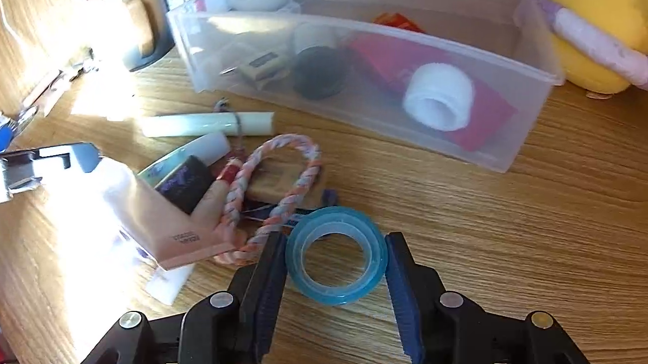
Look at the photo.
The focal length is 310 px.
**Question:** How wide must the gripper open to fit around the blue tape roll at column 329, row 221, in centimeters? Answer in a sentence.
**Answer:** The true width of the blue tape roll at column 329, row 221 is 3.7 centimeters.

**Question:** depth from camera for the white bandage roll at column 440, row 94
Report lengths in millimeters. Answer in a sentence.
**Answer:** Relative to the camera, the white bandage roll at column 440, row 94 sits at a depth of 152 millimeters.

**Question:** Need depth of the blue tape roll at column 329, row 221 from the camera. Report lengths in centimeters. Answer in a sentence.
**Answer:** The estimated depth of the blue tape roll at column 329, row 221 from the camera is 11.5 centimeters.

